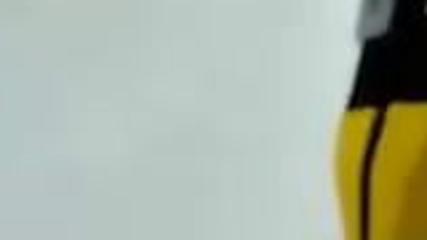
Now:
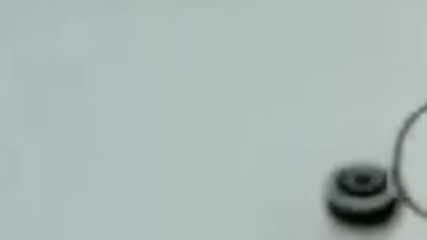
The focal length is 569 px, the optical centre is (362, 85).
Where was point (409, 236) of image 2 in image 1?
out of view
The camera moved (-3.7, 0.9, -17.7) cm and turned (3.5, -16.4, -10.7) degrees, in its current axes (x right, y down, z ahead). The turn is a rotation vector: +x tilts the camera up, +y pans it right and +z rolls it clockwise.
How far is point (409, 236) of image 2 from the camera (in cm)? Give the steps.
In image 1: out of view, so can't triangulate
Depth ≈ 30.6 cm
